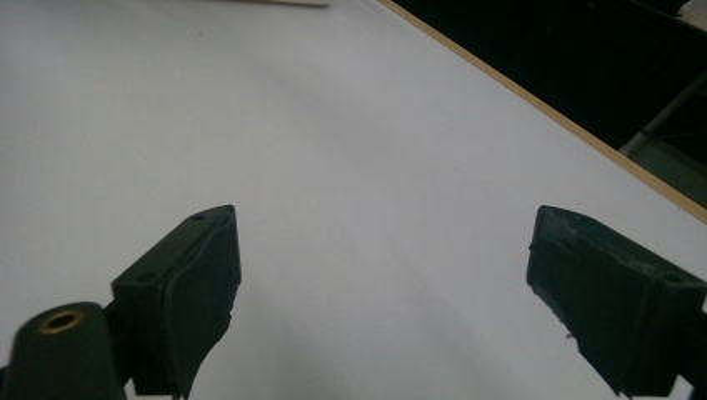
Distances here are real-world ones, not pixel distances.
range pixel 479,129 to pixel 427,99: 5.3 cm
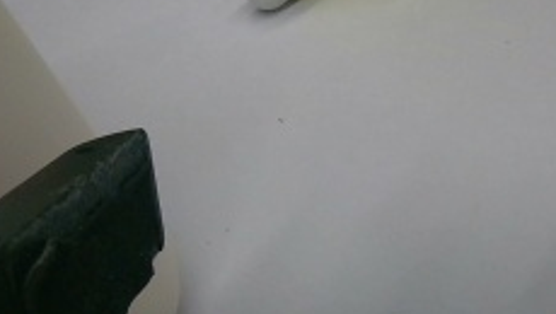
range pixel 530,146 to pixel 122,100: 18.3 cm
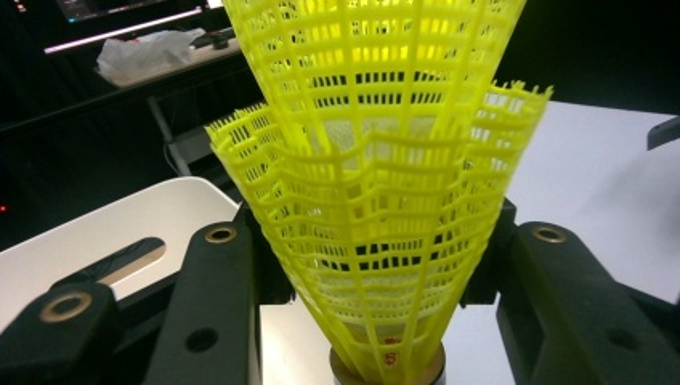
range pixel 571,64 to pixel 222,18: 142.4 cm
